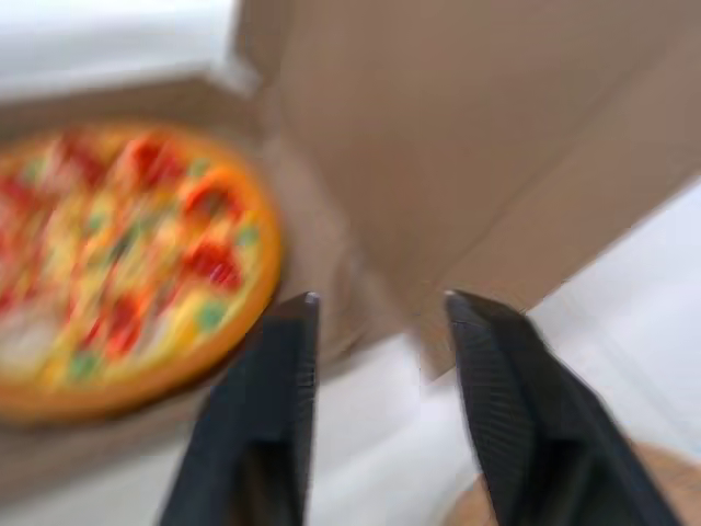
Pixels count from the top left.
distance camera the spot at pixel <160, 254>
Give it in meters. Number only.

0.213

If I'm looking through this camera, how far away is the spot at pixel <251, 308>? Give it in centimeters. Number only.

20.2

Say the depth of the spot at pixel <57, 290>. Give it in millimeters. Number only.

195

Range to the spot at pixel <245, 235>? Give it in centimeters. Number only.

22.6

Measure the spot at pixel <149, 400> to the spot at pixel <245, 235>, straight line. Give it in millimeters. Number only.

91

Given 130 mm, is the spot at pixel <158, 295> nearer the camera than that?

Nope

